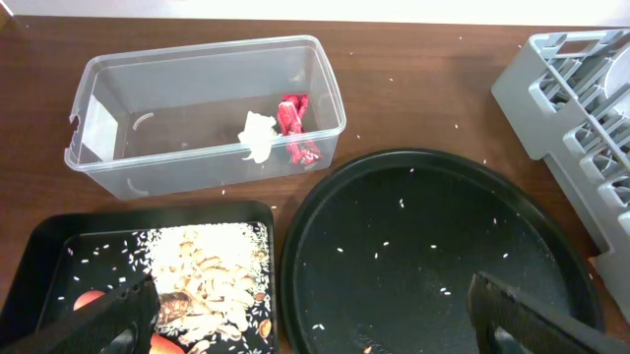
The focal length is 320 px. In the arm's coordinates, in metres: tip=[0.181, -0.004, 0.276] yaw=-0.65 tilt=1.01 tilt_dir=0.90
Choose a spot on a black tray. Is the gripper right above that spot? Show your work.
Black tray: at (381, 305)
Spot straight below the gripper: (302, 351)
Gap right in the picture ≈ 0.088 m
Gap up in the picture ≈ 0.048 m
Picture right, in the arm's axes = (cos(yaw), sin(yaw)) = (cos(-0.65), sin(-0.65)) = (0.796, -0.605)
Picture up, in the arm's axes = (-sin(yaw), cos(yaw)) = (0.605, 0.796)
Move = gap right * picture right + gap up * picture up = 0.088 * (0.796, -0.605) + 0.048 * (0.605, 0.796) = (0.099, -0.015) m
Goal = tip + move = (0.181, -0.004) + (0.099, -0.015) = (0.280, -0.019) m
Length of the move = sqrt(0.099^2 + (-0.015)^2) = 0.100 m
Lined up (within 0.02 m)? 0.100 >= 0.02, so no
